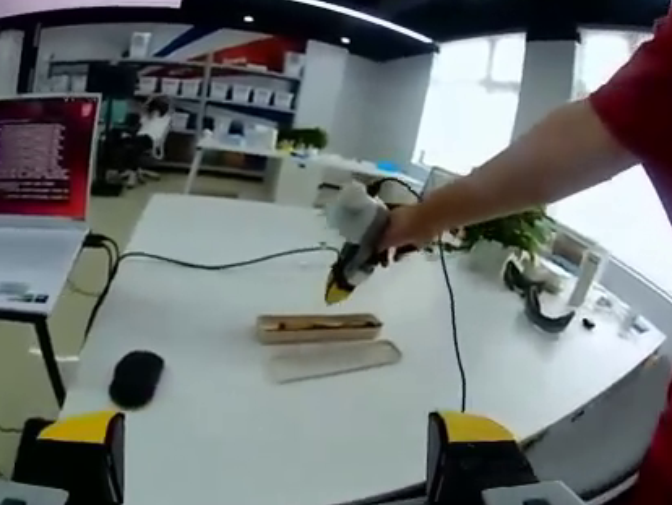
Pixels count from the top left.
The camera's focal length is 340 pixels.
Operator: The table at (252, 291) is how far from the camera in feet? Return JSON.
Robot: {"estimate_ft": 2.2}
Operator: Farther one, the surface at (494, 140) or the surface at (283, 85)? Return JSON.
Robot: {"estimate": "surface at (283, 85)"}
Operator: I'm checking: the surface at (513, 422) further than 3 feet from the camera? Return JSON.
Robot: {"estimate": false}
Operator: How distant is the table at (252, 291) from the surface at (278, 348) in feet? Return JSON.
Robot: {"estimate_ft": 0.6}
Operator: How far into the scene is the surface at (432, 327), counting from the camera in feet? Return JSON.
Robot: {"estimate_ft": 2.4}
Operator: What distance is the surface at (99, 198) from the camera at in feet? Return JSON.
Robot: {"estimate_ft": 10.8}
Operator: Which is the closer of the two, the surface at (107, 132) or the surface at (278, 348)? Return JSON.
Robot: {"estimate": "surface at (278, 348)"}
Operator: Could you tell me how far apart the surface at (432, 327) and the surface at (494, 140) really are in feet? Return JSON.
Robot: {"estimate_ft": 11.4}
